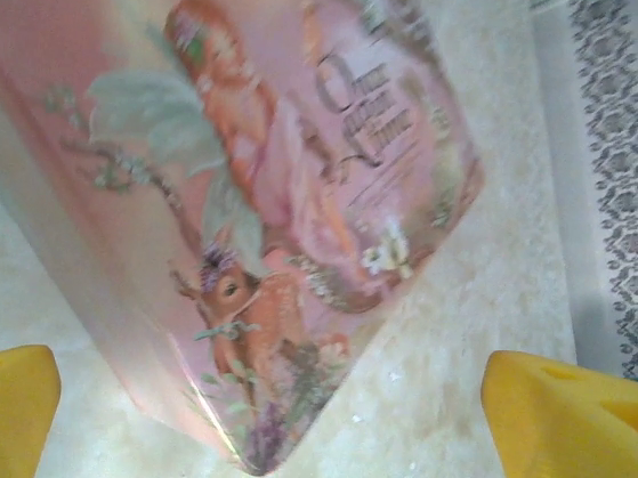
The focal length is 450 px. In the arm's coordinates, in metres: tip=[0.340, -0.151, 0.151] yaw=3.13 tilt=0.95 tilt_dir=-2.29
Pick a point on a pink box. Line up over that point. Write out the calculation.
Pink box: at (219, 136)
Where the gripper would land: (53, 334)
Gap right in the image ~ 0.023 m
Gap up in the image ~ 0.073 m
Image right, in the arm's axes = (cos(yaw), sin(yaw)) = (cos(3.13), sin(3.13)) = (-1.000, 0.012)
Image up, in the arm's axes = (-sin(yaw), cos(yaw)) = (-0.012, -1.000)
Move = gap right * image right + gap up * image up = 0.023 * (-1.000, 0.012) + 0.073 * (-0.012, -1.000) = (-0.024, -0.073) m
New position = tip + move = (0.340, -0.151) + (-0.024, -0.073) = (0.316, -0.224) m
Distance to move = sqrt((-0.024)**2 + (-0.073)**2) = 0.077 m
Lined up to begin with (within 0.02 m)? 0.077 >= 0.02, so no
